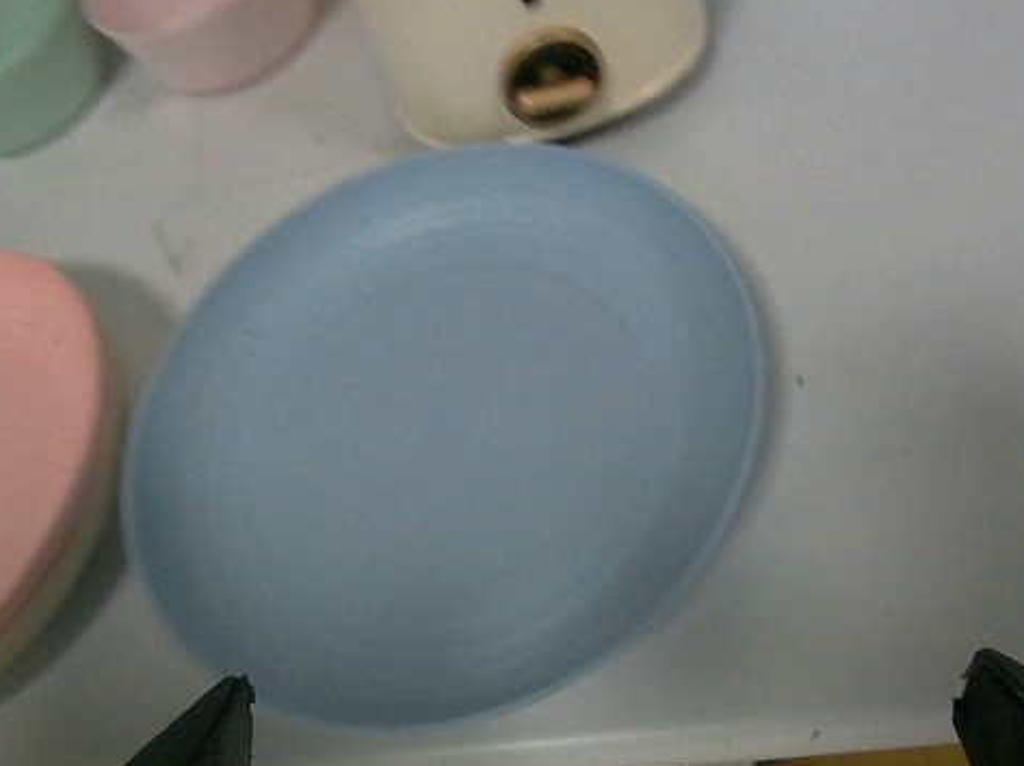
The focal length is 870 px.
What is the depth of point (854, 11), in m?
0.35
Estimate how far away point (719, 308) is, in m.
0.29
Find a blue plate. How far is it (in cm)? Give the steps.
Pixel: (442, 446)
Endpoints: (172, 619), (723, 252)
Apparent size = sqrt((723 - 172)^2 + (619 - 252)^2) = 662 px
Real size ≈ 21.9 cm
Distance from the camera = focal length * real size / apparent size = 870 * 21.9 / 662 = 28.8 cm
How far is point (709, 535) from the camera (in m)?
0.25
